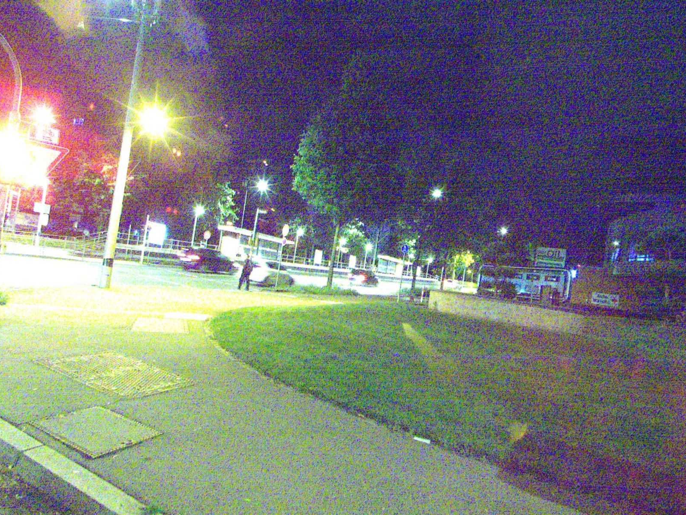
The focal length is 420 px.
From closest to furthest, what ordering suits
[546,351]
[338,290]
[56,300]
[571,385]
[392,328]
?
[571,385] < [546,351] < [392,328] < [56,300] < [338,290]

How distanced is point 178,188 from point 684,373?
5699cm

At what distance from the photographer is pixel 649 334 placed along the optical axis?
31.6 ft

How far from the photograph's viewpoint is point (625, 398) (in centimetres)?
491

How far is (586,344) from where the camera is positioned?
652 cm

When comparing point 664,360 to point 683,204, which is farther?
point 683,204

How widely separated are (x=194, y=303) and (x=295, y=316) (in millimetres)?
4265

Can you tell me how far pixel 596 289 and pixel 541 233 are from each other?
2482 centimetres

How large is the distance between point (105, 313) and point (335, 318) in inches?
184

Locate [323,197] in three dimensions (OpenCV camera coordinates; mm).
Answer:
(-1159, -3337, 24696)

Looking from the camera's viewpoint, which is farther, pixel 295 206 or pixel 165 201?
pixel 295 206

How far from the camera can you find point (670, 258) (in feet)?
37.3

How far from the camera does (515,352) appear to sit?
6040mm

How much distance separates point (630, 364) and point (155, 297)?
11.3 metres

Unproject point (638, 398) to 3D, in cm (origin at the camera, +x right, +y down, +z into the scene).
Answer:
(334, 154, 494)

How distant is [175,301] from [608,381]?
10.1 metres

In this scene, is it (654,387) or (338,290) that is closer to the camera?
(654,387)

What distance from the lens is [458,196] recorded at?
43898 millimetres

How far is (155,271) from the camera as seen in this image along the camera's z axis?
24023mm

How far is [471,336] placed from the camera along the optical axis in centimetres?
659

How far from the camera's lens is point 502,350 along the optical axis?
241 inches

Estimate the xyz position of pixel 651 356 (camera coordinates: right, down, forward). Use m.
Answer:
(4.58, 1.42, 6.50)

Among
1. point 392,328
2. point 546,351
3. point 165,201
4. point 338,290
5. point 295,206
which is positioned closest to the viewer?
point 546,351
